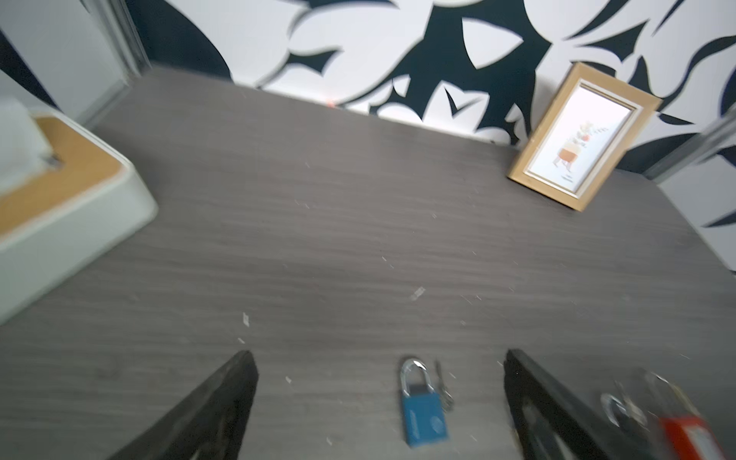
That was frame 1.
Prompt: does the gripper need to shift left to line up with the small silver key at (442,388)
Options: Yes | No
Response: No

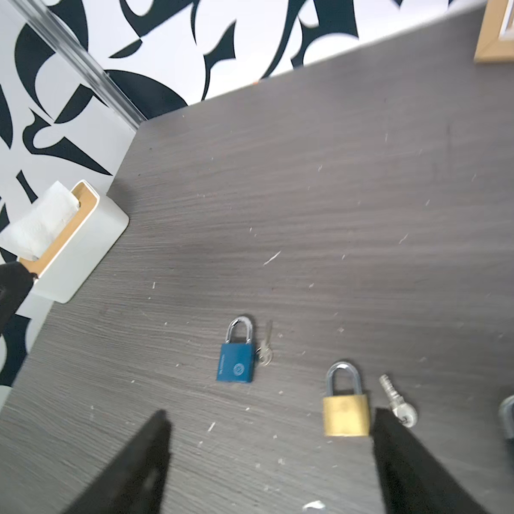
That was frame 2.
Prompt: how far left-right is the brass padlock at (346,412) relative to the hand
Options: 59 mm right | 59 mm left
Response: 59 mm right

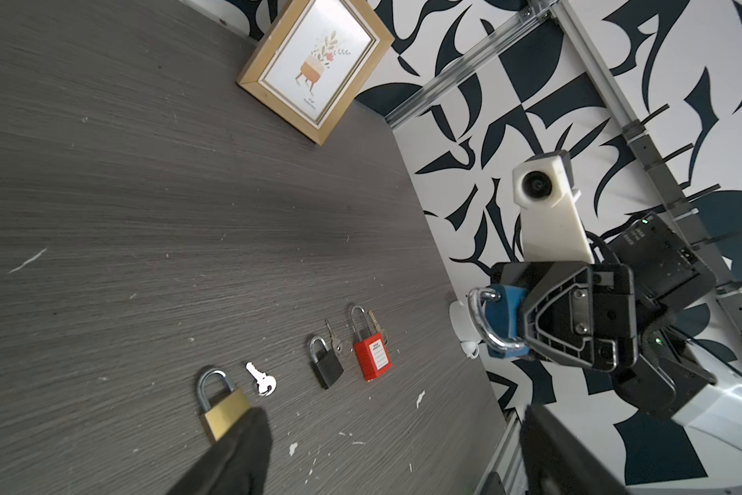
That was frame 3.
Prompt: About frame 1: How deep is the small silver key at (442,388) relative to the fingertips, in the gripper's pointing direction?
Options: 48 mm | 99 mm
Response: 99 mm

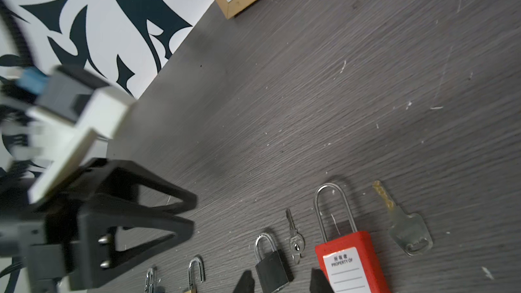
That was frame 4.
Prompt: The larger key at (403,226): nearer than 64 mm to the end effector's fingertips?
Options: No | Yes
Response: No

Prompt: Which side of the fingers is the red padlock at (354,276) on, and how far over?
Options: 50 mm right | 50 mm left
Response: 50 mm right

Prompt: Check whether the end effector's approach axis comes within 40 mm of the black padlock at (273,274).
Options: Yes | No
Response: No

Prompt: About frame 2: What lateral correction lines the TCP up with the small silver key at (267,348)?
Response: 4 mm left.

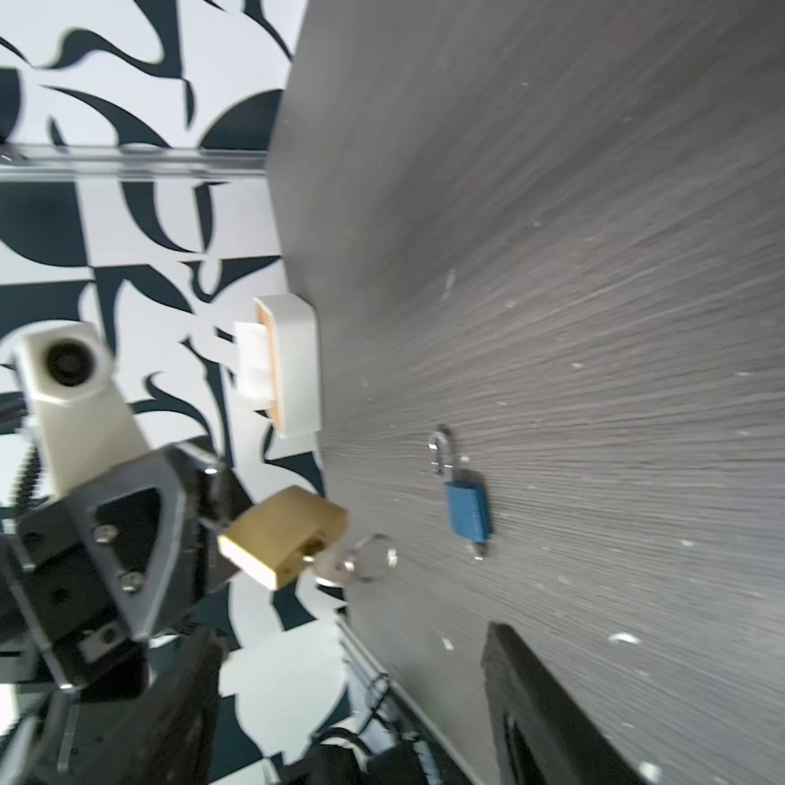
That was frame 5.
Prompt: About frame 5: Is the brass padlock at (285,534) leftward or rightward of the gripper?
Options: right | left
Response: left

